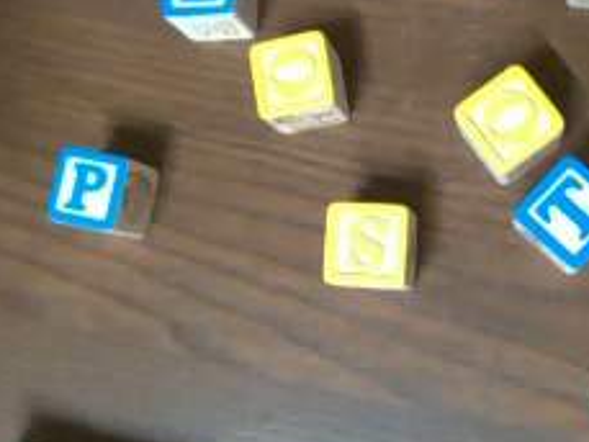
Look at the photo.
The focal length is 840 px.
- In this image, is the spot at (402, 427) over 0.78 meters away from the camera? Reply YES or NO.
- NO.
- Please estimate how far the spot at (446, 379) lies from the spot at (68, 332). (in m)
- 0.162 meters.
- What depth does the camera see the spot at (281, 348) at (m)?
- 0.338 meters.
